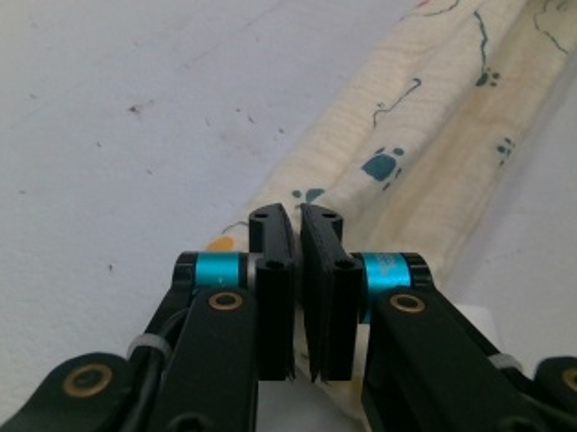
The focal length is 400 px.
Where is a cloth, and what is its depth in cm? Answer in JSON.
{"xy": [402, 156], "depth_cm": 14.2}
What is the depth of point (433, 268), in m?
0.139
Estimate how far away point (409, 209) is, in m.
0.158
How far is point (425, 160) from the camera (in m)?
0.169
